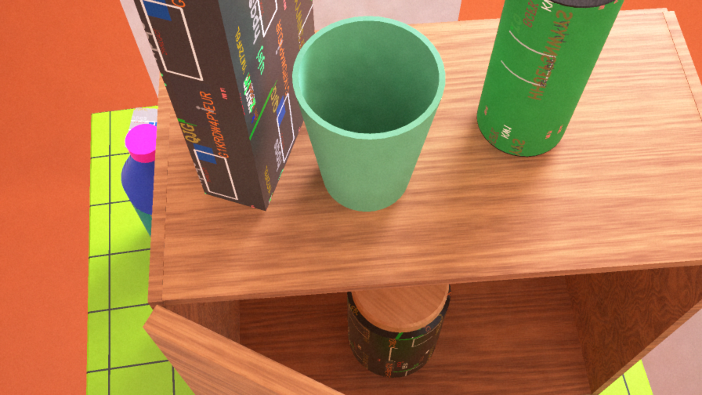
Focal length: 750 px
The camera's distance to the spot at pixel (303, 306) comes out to 72.8 centimetres.
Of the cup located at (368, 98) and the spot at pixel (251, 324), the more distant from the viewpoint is the spot at pixel (251, 324).
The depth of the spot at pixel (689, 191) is 43.1 centimetres.
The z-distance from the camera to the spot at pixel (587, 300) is 68.1 centimetres.
